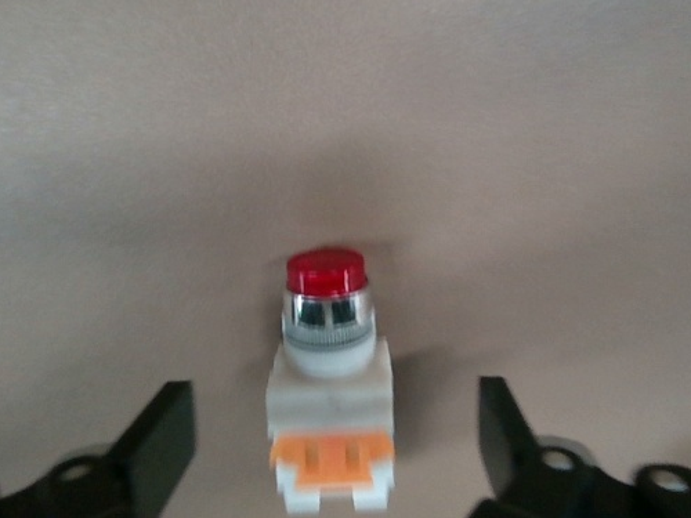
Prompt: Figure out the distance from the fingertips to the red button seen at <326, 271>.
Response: 1.7 in.

